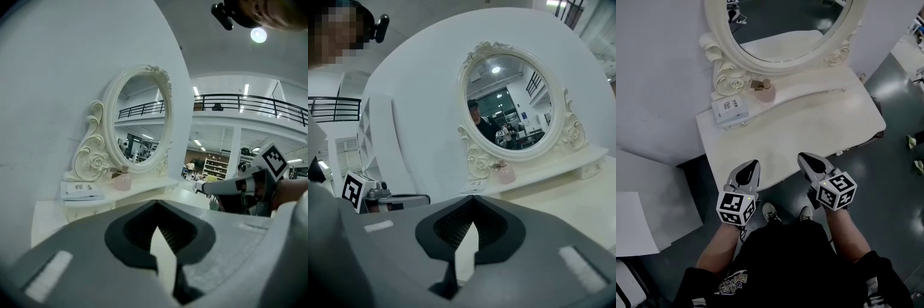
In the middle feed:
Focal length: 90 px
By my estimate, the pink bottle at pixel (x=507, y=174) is 34.5 centimetres from the camera.
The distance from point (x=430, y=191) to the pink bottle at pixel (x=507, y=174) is 65.9 centimetres.
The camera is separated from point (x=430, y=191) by 74.9 centimetres.
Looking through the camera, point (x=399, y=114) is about 77.7 centimetres away.
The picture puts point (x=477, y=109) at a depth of 45.6 centimetres.
